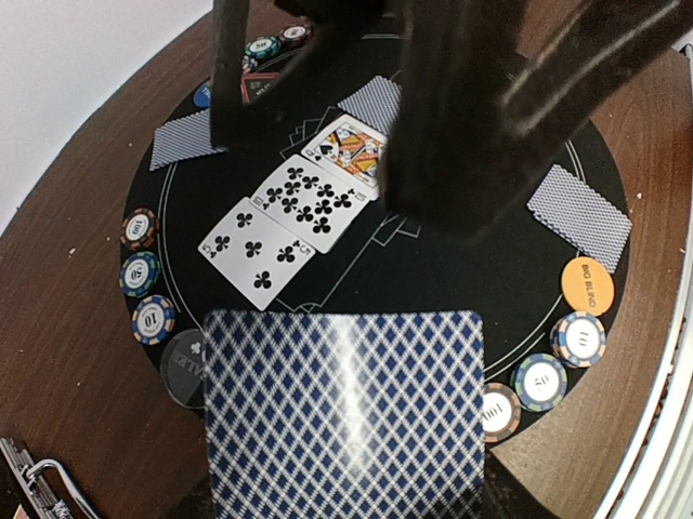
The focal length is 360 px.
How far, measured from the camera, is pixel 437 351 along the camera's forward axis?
0.075 metres

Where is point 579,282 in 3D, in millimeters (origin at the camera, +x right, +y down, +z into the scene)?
(172, 10, 245)

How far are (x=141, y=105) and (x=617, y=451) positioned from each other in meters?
0.606

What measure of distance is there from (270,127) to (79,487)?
34.3 centimetres

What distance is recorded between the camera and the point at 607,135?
0.299 meters

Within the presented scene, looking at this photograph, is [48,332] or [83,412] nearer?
[83,412]

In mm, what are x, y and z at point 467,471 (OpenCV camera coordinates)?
(24, 43, 67)

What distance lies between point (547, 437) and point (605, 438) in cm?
5.1

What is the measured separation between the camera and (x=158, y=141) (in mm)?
340

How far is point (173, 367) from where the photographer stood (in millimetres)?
246

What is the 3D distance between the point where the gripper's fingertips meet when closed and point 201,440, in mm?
196

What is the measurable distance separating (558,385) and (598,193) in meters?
0.178

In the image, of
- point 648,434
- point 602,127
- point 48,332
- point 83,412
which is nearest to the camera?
point 648,434

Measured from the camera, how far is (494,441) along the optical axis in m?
0.217

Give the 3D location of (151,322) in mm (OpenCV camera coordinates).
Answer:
(-163, 42, 257)

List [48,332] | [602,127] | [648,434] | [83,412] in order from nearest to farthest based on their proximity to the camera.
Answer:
[648,434] → [83,412] → [48,332] → [602,127]

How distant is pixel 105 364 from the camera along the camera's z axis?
26.0 centimetres

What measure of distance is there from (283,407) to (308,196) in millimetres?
243

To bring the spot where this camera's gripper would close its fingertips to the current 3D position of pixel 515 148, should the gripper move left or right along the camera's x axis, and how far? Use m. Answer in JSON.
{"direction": "right", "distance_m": 0.018}

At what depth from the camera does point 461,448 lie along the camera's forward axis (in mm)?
69

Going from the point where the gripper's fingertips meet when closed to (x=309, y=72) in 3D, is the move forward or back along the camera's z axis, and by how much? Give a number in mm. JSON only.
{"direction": "forward", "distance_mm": 22}

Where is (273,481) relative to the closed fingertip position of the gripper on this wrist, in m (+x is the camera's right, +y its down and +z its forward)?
(-0.018, -0.010, -0.029)

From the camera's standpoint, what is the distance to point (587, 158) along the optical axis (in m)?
0.288

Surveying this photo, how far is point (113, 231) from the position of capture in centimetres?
30.8

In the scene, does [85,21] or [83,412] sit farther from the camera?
[85,21]

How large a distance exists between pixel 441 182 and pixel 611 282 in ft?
0.926

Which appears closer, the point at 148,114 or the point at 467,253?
the point at 467,253
